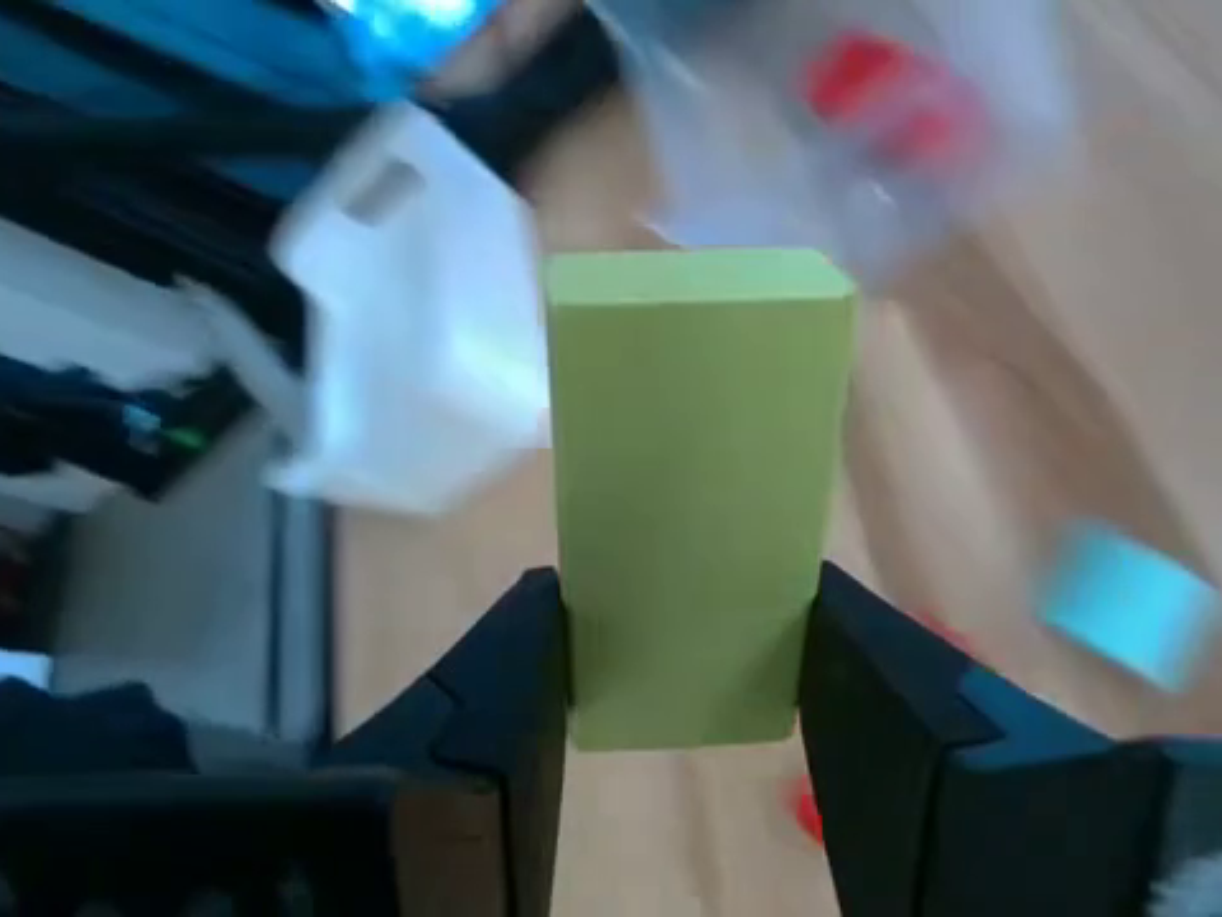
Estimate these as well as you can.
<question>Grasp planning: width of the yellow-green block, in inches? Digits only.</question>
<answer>1.2</answer>
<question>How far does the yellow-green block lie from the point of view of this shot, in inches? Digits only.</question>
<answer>3.2</answer>
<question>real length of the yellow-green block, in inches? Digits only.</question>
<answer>2.4</answer>
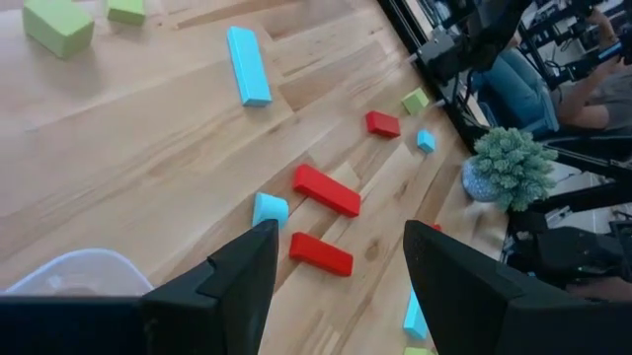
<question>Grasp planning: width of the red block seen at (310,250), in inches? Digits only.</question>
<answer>1.0</answer>
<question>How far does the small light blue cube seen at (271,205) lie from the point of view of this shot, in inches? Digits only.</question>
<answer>12.3</answer>
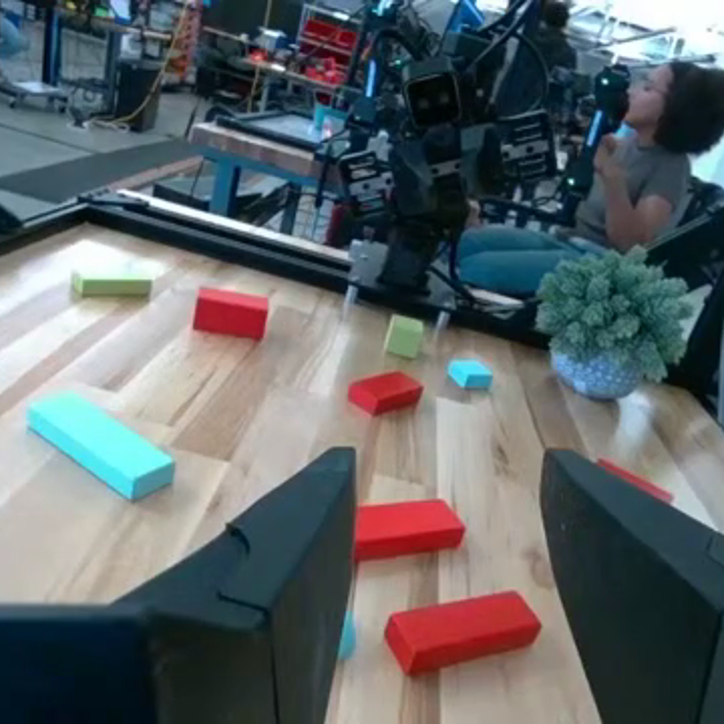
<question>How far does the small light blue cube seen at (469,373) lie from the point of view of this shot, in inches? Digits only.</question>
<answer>23.4</answer>
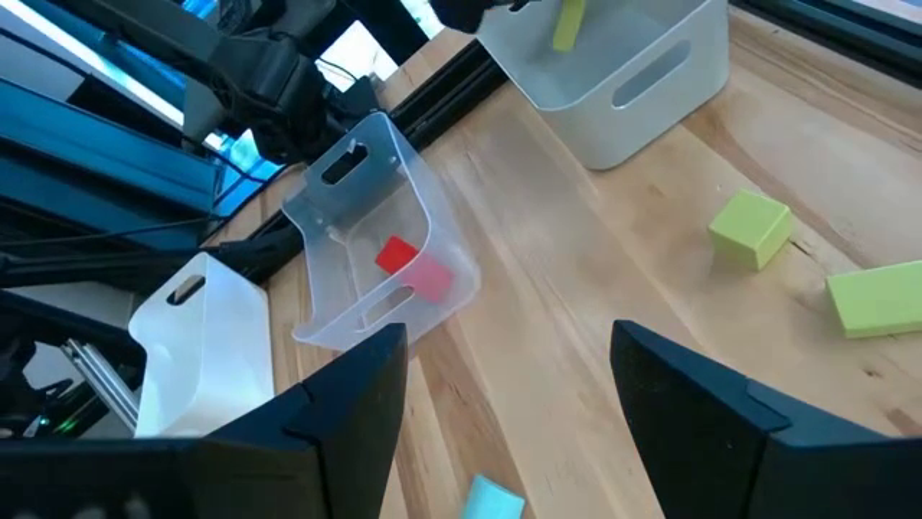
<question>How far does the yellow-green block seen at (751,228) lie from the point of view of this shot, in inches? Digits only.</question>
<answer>10.0</answer>
